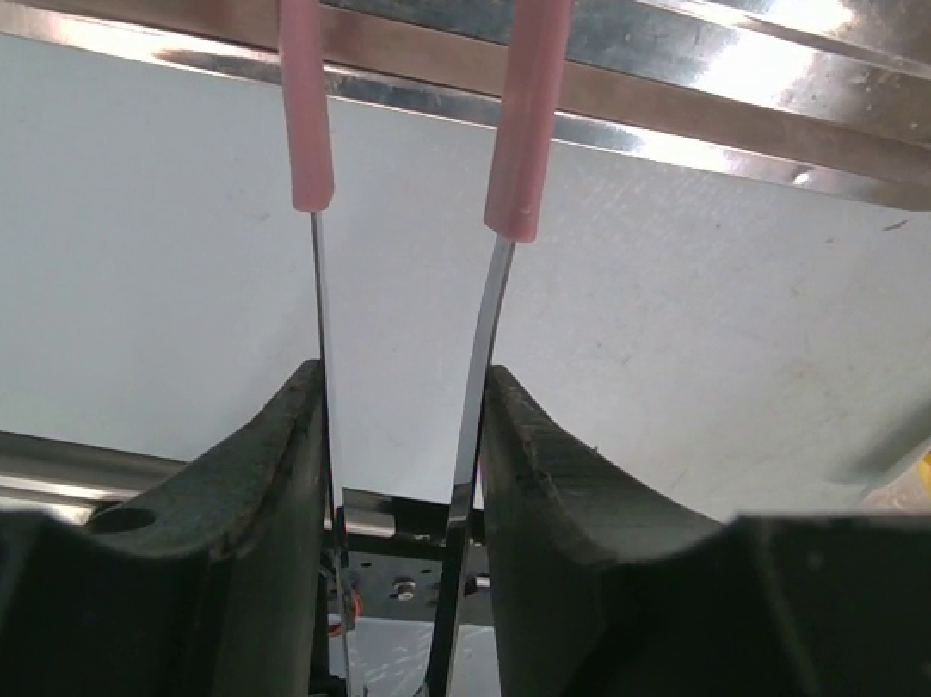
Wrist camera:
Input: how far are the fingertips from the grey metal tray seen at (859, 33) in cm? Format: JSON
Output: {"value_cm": 17.0}
